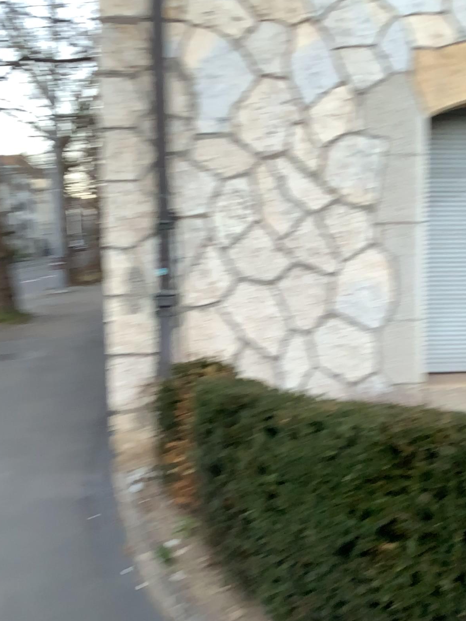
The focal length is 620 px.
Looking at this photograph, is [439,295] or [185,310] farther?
[439,295]

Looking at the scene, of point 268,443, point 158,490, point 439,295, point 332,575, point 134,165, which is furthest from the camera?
point 439,295

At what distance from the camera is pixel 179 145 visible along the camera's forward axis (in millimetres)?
4038

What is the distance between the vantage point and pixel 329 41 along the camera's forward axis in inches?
162

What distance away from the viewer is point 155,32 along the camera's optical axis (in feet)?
13.0

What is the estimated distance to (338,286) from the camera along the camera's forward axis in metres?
4.23

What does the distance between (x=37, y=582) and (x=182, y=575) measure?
2.37 ft

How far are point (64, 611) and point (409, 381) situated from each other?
276 centimetres

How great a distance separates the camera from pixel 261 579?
7.01ft

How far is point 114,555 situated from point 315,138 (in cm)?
283

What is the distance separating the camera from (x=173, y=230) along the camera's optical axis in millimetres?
4063

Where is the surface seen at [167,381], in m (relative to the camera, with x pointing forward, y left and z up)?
(3.27, 0.34, -0.37)

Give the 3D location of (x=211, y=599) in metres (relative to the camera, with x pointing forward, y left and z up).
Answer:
(2.49, 0.09, -1.16)

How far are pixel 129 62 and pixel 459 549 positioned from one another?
336cm

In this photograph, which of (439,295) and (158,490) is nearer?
(158,490)

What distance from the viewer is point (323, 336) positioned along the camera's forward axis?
4.24 meters

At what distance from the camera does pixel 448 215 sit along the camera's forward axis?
15.4 ft

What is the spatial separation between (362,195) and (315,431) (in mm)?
2497

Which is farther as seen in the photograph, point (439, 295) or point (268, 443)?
point (439, 295)

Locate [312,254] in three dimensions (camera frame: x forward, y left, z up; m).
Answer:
(4.21, -0.53, 0.38)

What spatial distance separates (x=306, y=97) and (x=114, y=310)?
188 centimetres

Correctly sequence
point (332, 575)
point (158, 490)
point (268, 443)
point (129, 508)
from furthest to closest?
point (129, 508) > point (158, 490) > point (268, 443) > point (332, 575)

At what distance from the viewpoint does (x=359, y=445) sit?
1952mm
